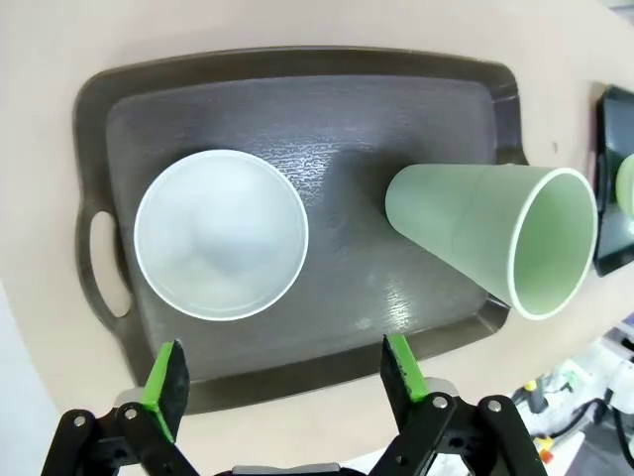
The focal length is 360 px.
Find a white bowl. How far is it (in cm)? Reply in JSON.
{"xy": [219, 233], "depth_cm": 27.2}
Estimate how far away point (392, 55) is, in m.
0.257
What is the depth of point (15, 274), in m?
0.240
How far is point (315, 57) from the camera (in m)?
0.247
